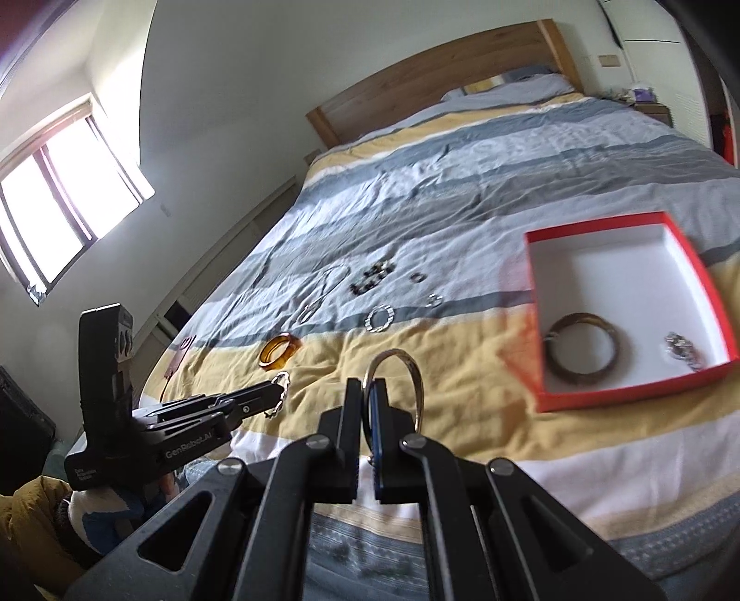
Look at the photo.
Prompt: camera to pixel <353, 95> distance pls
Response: Close to 152.7 cm.

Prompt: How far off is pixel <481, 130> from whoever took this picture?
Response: The camera is 88.9 cm from pixel <481, 130>.

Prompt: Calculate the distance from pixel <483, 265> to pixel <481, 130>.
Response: Close to 89.7 cm.

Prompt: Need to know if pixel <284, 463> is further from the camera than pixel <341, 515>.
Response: No.

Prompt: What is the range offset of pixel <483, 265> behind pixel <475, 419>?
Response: Roughly 13.6 cm farther from the camera.

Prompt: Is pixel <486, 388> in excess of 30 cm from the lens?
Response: No.

